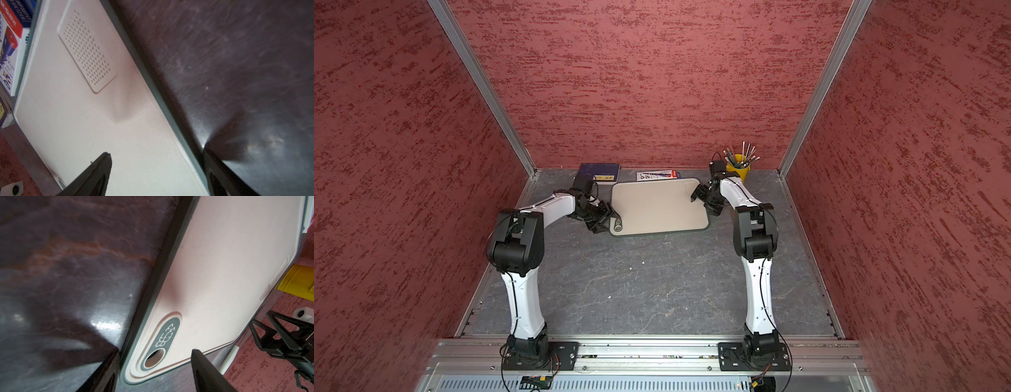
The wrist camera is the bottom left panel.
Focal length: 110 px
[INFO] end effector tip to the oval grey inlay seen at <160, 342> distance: 2.0 cm
